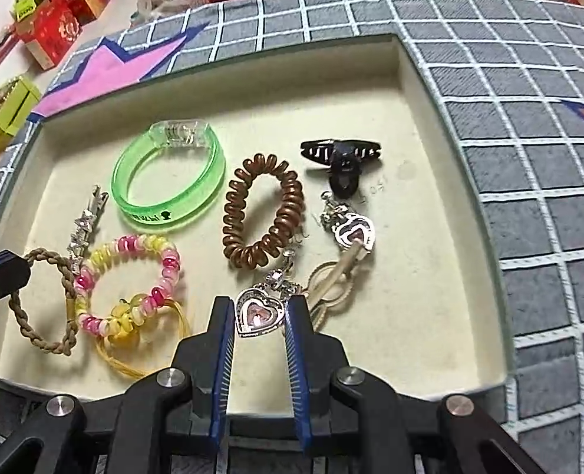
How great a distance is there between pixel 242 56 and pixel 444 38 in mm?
169

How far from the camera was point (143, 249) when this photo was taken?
0.620 ft

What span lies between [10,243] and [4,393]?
0.11 meters

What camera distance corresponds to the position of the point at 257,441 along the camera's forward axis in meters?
0.14

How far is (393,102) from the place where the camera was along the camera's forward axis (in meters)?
0.22

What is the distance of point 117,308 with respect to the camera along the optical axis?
169mm

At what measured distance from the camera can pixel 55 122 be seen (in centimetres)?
24.0

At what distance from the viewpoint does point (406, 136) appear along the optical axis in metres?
0.20

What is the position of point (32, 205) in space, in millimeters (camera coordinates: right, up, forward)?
(-201, 23, 229)

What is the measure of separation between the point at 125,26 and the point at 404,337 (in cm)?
217.9

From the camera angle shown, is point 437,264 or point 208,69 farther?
point 208,69

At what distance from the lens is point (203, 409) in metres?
0.07

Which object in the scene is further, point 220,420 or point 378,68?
point 378,68

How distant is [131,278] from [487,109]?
0.800ft

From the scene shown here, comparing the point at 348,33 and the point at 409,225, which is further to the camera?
the point at 348,33

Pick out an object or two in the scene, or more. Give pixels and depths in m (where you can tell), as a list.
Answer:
- bangle (167, 183)
- tray (454, 192): 0.161 m
- beaded bracelet (127, 280)
- coil tie (264, 219)

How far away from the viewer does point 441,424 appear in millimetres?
67

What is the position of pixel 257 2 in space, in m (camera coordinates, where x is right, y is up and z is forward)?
(-0.031, 0.241, 0.316)
